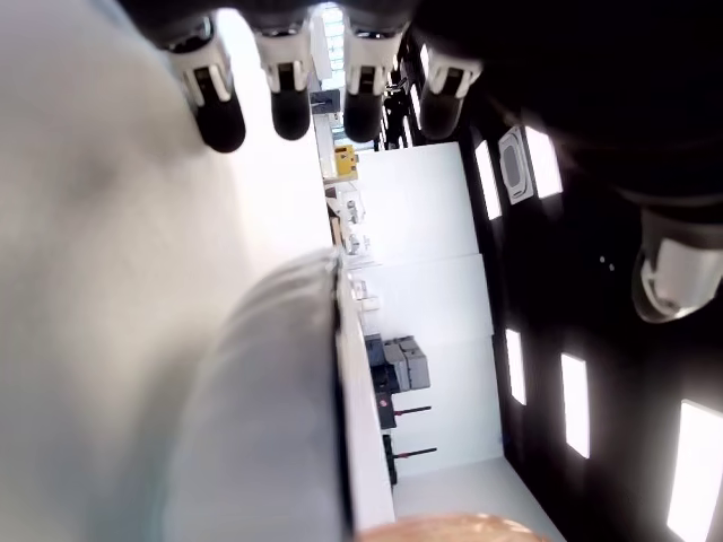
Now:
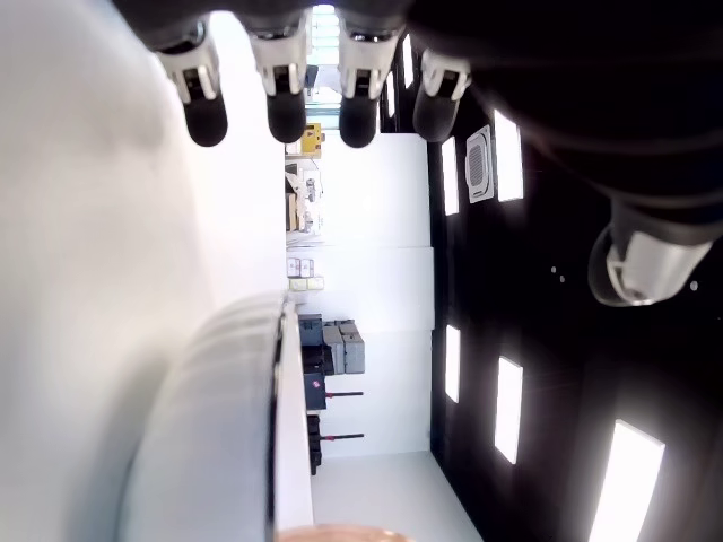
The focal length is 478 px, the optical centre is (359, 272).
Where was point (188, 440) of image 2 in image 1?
[229, 392]
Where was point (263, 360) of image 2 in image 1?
[320, 290]
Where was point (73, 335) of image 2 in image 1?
[90, 293]
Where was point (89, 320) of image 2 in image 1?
[111, 280]
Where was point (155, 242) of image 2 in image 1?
[189, 219]
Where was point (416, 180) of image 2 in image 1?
[455, 188]
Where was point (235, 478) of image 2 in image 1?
[292, 422]
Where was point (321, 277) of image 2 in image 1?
[375, 297]
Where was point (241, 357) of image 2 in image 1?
[292, 293]
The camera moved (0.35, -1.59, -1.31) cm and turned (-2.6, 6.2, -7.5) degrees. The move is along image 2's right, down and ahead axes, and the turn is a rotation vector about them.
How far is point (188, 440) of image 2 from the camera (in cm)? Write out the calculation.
In image 1: (229, 392)
Lens distortion: too large to triangulate
Depth by eye ≈ 6.3 cm
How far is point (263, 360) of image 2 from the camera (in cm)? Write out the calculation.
In image 1: (320, 290)
Lens distortion: small
Without the rotation = (320, 290) rotated by (2.6, -6.2, 7.5) degrees = (267, 260)
Shift in y = 260 - 360 = -100 px
Pixels from centre = 260 - 272 = -12 px
Depth = (focal length × move down - pixels from centre × move ahead) / shift = (478 × (-1.59) - (-12) × (-1.31)) / (-100) = (-760.02 - 15.72) / (-100) = -775.74 / (-100) = 7.8 cm
